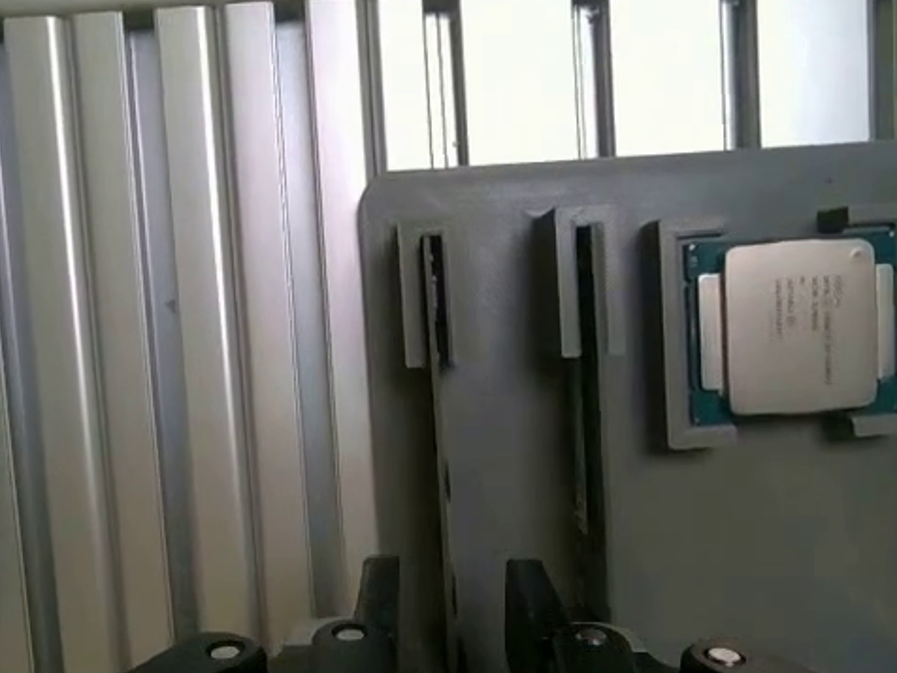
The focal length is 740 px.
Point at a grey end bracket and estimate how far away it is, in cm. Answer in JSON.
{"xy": [683, 436], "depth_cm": 18.6}
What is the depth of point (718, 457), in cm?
19.7
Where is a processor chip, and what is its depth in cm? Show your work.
Location: (799, 298)
Edges: (800, 240), (808, 411)
Apparent size = √((808 - 800)² + (411 - 240)²) = 171 px
Physical size ≈ 4.2 cm
Distance from the camera = focal length × physical size / apparent size = 740 × 4.2 / 171 = 18.2 cm
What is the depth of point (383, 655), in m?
0.103
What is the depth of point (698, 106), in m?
0.198
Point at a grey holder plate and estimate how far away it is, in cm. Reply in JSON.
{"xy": [796, 540], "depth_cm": 19.8}
